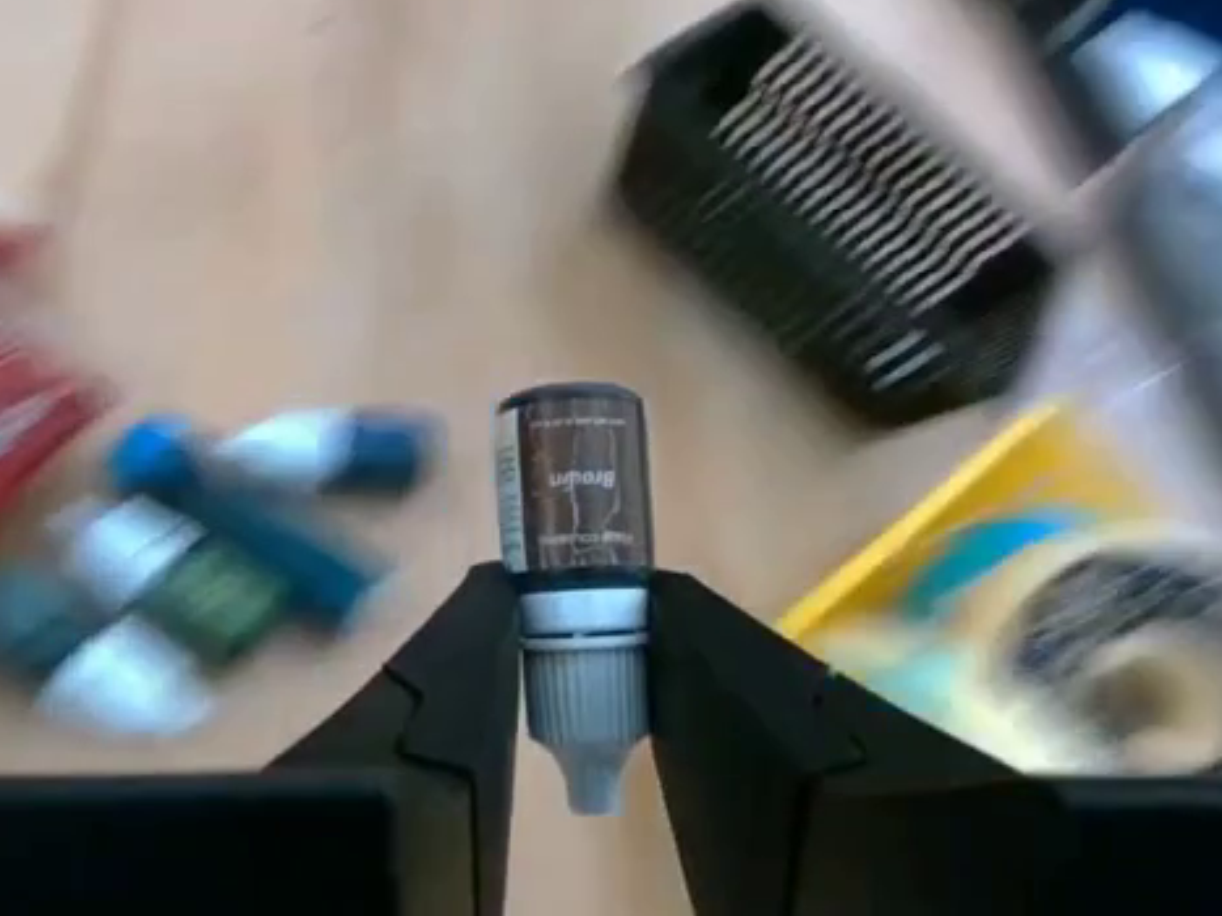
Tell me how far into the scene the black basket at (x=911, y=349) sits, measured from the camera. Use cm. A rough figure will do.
approx. 25 cm
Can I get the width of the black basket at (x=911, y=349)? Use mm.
approx. 150 mm
